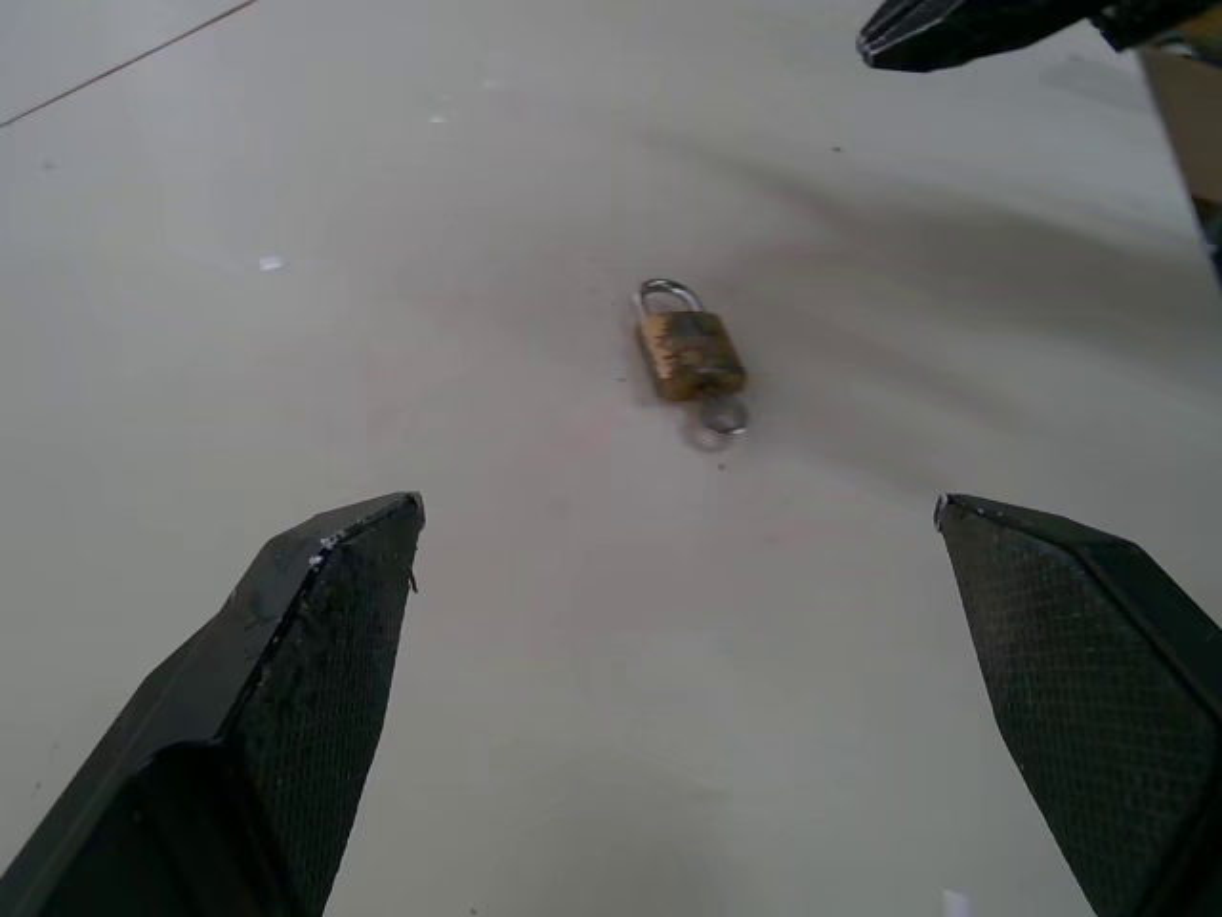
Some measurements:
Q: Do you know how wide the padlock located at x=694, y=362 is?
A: Approx. 23 mm
